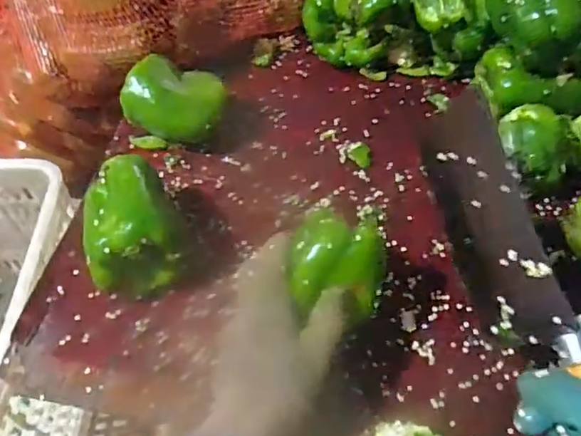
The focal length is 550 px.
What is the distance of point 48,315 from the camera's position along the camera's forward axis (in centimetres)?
49.0

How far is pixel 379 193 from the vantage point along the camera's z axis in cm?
55.8

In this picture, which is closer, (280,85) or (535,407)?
(535,407)

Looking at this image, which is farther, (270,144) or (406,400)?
(270,144)

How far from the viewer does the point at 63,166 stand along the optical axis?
0.87 metres

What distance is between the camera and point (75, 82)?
2.156 feet

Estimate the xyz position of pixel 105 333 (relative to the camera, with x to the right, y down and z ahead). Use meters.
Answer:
(-0.161, 0.101, 0.483)

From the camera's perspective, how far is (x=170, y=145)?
60.2 cm

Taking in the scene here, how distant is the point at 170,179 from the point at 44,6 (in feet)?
0.92

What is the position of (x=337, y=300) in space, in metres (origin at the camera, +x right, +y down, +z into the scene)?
(0.034, 0.060, 0.403)

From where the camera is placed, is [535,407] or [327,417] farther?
[327,417]

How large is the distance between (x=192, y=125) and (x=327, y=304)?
27.5cm

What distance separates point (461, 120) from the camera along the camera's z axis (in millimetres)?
602

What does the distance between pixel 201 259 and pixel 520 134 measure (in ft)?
1.05

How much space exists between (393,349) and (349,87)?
1.046ft

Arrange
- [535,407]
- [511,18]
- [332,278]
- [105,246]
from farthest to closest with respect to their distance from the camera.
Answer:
[511,18]
[105,246]
[332,278]
[535,407]

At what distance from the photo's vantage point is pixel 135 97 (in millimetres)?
556

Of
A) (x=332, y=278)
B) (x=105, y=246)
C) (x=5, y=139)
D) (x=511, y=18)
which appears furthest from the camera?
(x=5, y=139)

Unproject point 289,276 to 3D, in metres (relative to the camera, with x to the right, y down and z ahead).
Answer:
(-0.001, 0.044, 0.412)

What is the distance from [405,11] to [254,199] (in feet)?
0.86

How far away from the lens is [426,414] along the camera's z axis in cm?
44.4

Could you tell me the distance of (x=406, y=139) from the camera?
1.960ft

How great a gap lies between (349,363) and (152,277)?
185 mm
